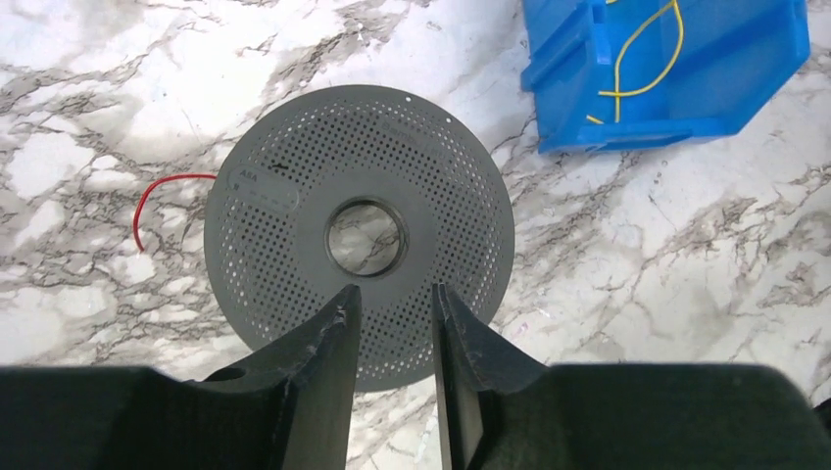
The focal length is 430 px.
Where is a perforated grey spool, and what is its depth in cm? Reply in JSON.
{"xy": [359, 142], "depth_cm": 27.2}
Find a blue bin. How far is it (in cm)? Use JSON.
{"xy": [746, 51], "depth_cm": 30.2}
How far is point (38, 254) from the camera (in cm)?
30.2
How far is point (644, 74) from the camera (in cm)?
37.3
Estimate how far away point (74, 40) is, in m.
0.308
